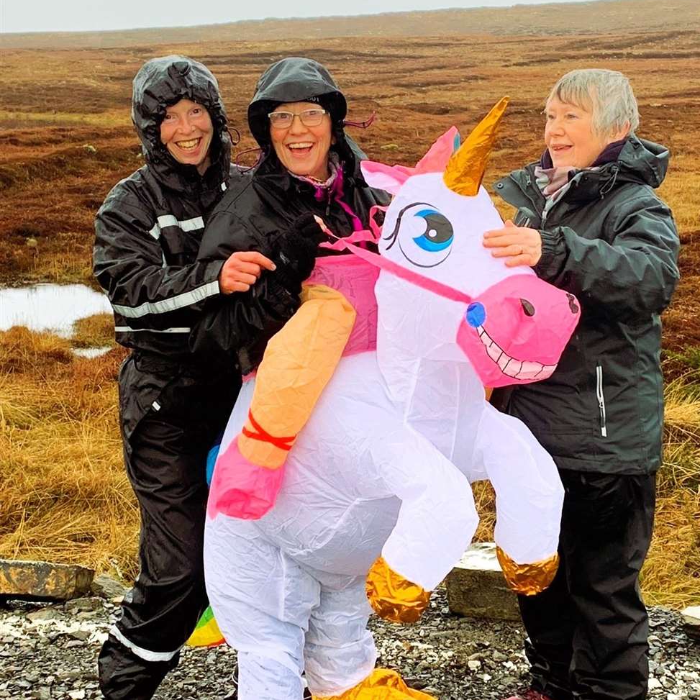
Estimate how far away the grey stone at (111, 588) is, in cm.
521.1
